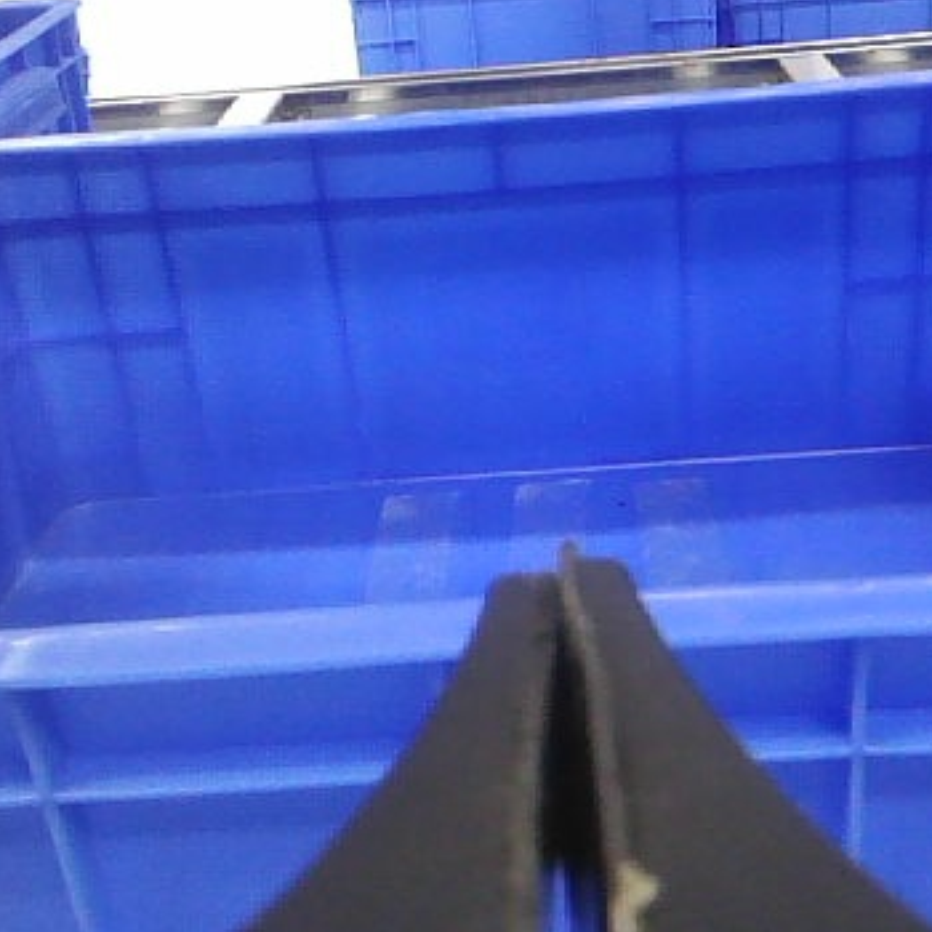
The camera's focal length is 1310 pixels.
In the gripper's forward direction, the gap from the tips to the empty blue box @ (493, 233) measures sixteen inches.
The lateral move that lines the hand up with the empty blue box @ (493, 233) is one inch left.
